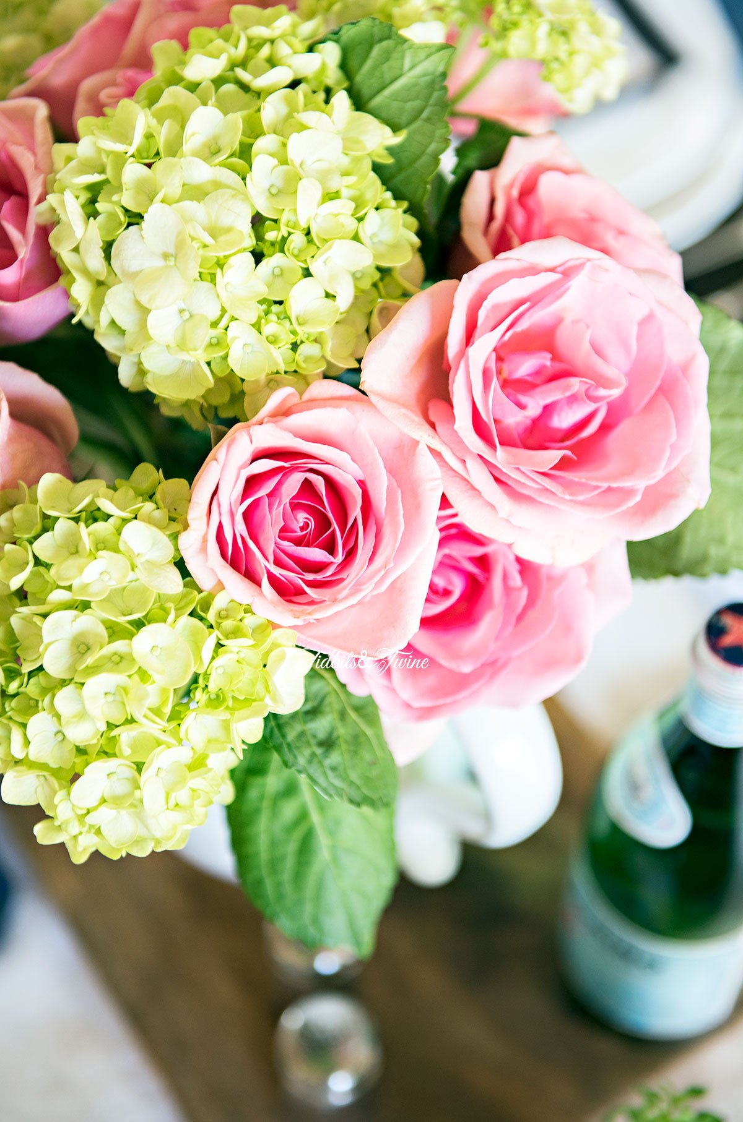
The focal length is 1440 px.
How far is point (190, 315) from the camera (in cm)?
38.7
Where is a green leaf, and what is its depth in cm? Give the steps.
Location: (311, 855)
Edges: (241, 761), (374, 942)
Apparent size = √((374 − 241)² + (942 − 761)²) = 225 px
Physical size ≈ 7.8 cm
Depth = focal length × physical size ÷ apparent size = 1440 × 7.8 ÷ 225 = 49.9 cm
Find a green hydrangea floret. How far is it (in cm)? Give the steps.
Location: (233, 221)
Edges: (199, 423), (269, 9)
Apparent size = √((269 − 199)² + (423 − 9)²) = 420 px
Physical size ≈ 11.5 cm
Depth = focal length × physical size ÷ apparent size = 1440 × 11.5 ÷ 420 = 39.4 cm
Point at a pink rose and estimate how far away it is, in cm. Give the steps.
Location: (553, 396)
Edges: (399, 315), (708, 480)
Apparent size = √((708 − 399)² + (480 − 315)²) = 350 px
Physical size ≈ 9.8 cm
Depth = focal length × physical size ÷ apparent size = 1440 × 9.8 ÷ 350 = 40.3 cm
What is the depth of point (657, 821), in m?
0.590
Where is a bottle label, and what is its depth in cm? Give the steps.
Location: (647, 788)
Edges: (638, 725), (656, 848)
Apparent size = √((656 − 638)² + (848 − 725)²) = 124 px
Physical size ≈ 5.2 cm
Depth = focal length × physical size ÷ apparent size = 1440 × 5.2 ÷ 124 = 60.4 cm
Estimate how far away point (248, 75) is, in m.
0.398
